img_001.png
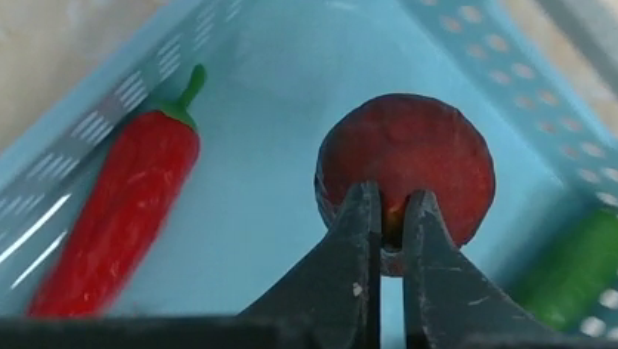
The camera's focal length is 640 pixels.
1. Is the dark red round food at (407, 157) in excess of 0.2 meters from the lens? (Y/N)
N.
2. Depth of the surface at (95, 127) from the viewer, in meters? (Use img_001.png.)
Estimated at 0.191 meters.
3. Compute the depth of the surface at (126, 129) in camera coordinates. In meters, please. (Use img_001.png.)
That's 0.220 meters.
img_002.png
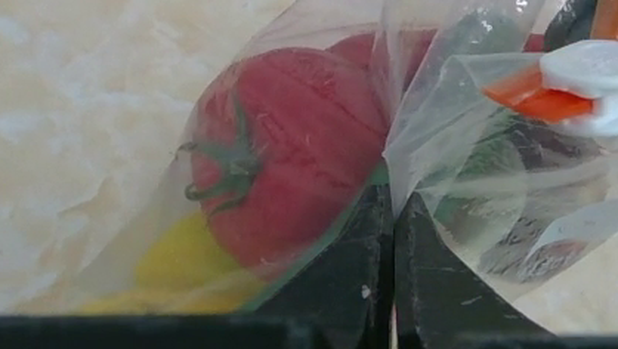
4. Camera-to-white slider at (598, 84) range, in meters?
Roughly 0.084 meters from the viewpoint.
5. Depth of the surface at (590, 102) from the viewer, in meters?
0.087 meters, roughly.
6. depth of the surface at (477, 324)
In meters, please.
Roughly 0.034 meters from the viewpoint.
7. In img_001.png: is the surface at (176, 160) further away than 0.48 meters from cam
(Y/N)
N.
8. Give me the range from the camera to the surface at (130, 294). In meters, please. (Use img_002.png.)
About 0.286 meters.
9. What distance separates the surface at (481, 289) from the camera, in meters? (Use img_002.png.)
I'd say 0.087 meters.
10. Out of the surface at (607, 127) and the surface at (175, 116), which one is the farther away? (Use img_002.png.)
Looks like the surface at (175, 116).
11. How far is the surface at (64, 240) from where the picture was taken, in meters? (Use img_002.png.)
Roughly 0.302 meters.
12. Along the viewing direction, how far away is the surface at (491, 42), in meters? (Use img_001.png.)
That's 0.220 meters.
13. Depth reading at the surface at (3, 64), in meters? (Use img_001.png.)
The camera is 0.232 meters from the surface at (3, 64).
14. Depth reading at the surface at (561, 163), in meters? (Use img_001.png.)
0.257 meters from the camera.
